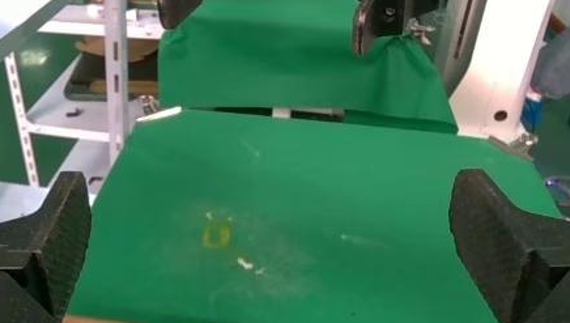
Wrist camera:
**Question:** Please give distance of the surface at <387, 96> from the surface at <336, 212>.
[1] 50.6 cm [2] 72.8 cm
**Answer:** 2

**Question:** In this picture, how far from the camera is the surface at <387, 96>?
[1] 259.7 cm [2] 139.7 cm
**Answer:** 2

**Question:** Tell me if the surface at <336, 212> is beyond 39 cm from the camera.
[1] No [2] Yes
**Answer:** 2

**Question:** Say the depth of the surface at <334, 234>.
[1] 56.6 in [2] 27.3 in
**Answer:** 2

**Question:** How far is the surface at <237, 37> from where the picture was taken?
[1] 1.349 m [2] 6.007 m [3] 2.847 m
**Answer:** 1

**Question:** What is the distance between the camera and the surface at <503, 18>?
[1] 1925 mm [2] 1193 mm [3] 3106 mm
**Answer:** 1

